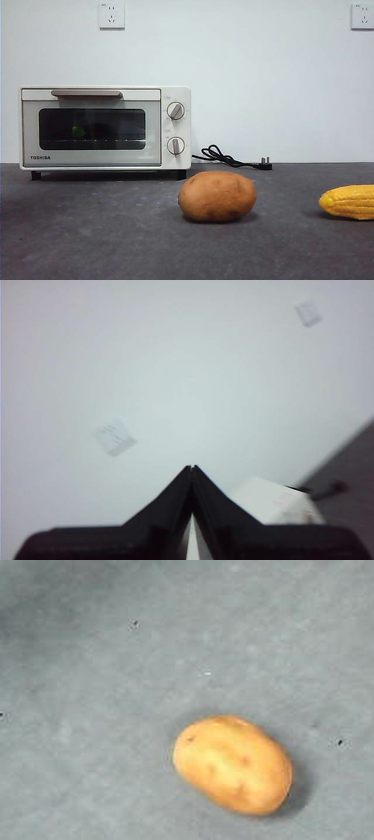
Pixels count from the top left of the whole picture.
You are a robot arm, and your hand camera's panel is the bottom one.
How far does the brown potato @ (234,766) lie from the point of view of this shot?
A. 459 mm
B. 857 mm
A. 459 mm
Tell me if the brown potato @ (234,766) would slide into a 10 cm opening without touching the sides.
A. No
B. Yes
B. Yes
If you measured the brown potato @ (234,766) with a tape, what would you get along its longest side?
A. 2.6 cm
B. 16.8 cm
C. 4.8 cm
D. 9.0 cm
D. 9.0 cm
